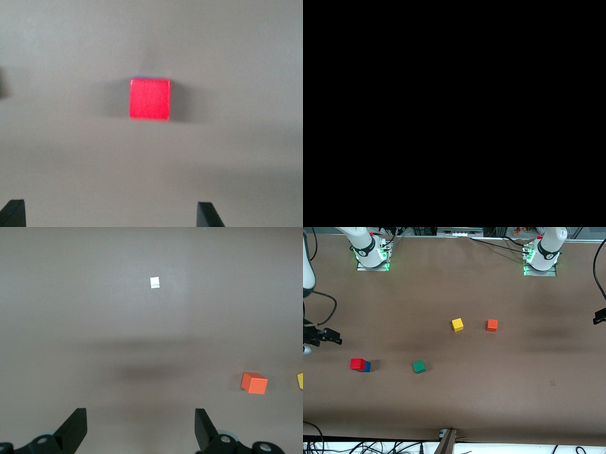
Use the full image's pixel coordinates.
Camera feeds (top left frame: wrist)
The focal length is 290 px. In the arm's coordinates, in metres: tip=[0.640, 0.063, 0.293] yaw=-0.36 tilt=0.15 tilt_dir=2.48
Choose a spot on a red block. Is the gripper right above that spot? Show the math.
Red block: pixel (150, 99)
Going straight down, the gripper lands at: (153, 127)
Gap right in the image ~ 0.004 m
Gap up in the image ~ 0.047 m
Image right, in the arm's axes = (cos(yaw), sin(yaw)) = (cos(-0.36), sin(-0.36)) = (0.936, -0.352)
Image up, in the arm's axes = (-sin(yaw), cos(yaw)) = (0.352, 0.936)
Move = gap right * image right + gap up * image up = 0.004 * (0.936, -0.352) + 0.047 * (0.352, 0.936) = (0.020, 0.043) m
Goal = tip + move = (0.640, 0.063) + (0.020, 0.043) = (0.660, 0.106) m
Distance to move = sqrt(0.020**2 + 0.043**2) = 0.047 m
Lined up (within 0.02 m)? 0.047 >= 0.02, so no
